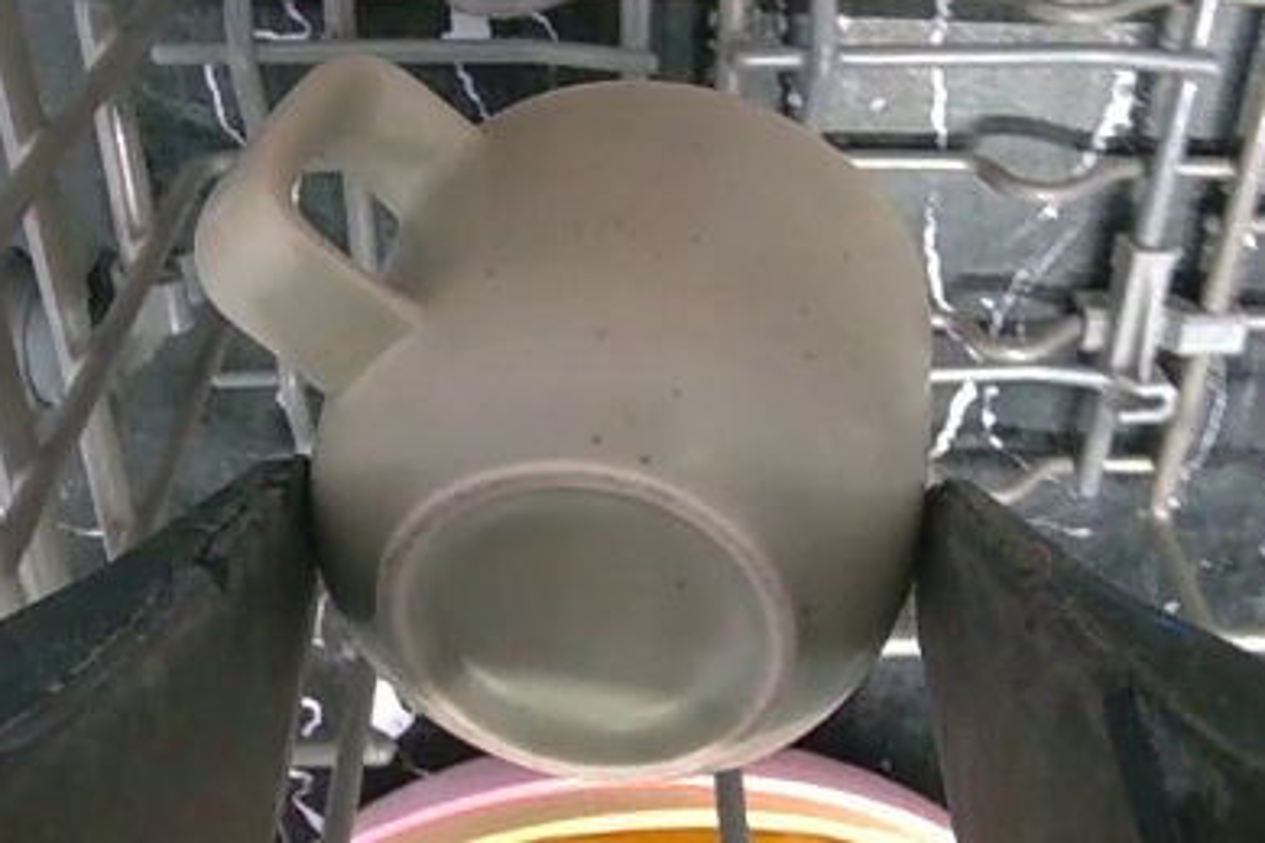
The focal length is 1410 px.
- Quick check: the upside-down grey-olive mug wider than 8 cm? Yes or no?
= no
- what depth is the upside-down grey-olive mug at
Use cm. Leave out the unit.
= 12
